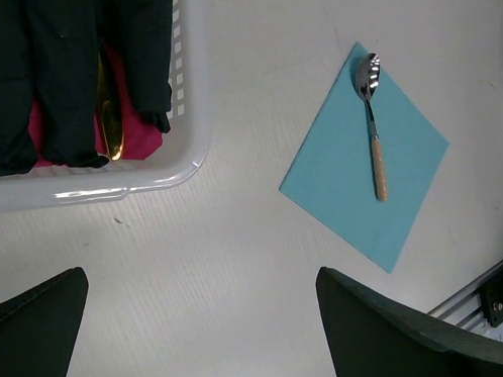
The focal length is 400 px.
<question>Looking at the image, is the spoon at pixel <369, 69> situated on the gripper's left or right?</question>
<answer>right</answer>
<question>Would the gripper have to move left or right to meet the utensil handle?</question>
<answer>right</answer>
<question>In the direction the gripper is pointing, how far off is the spoon at pixel <369, 69>, in centimeters?</question>
<answer>32.8</answer>
